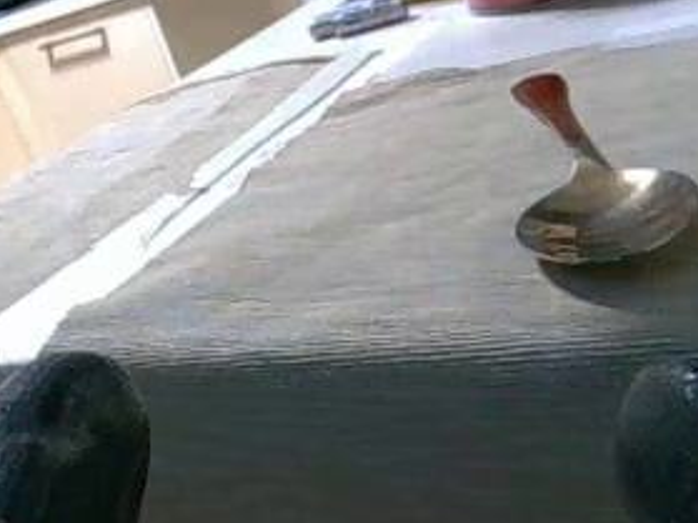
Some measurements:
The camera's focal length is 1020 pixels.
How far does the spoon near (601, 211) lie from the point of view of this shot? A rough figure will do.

It's about 238mm away.

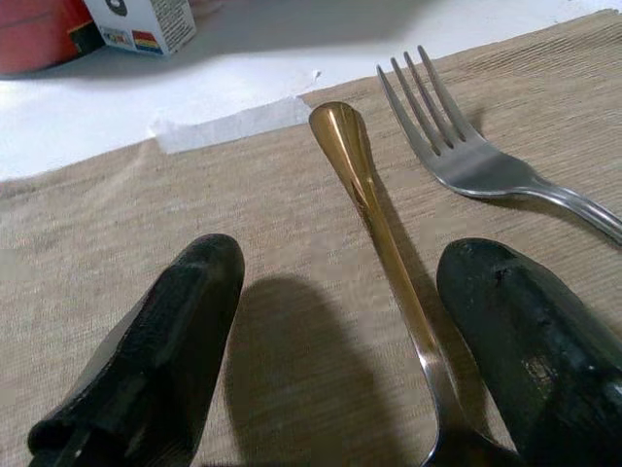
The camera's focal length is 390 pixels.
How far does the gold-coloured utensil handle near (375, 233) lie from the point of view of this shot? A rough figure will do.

It's about 115mm away.

